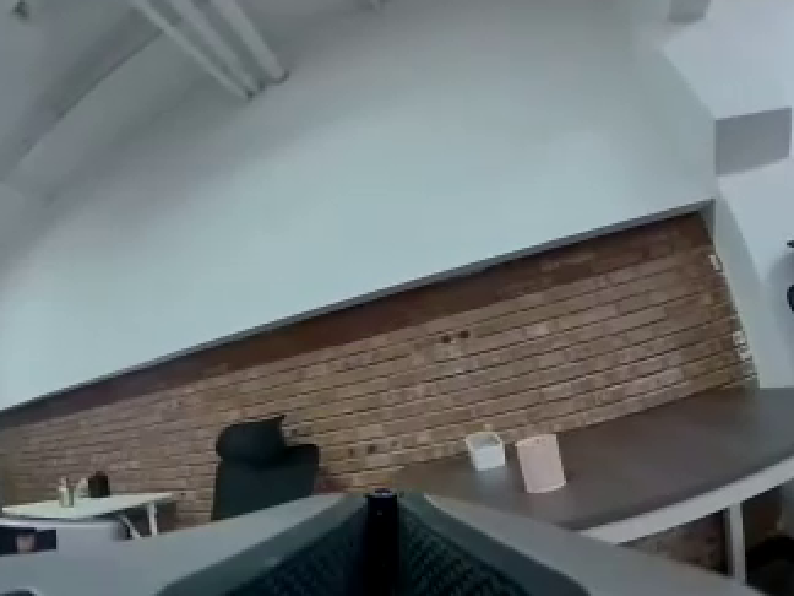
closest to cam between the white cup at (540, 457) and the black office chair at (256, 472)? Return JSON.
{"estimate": "white cup"}
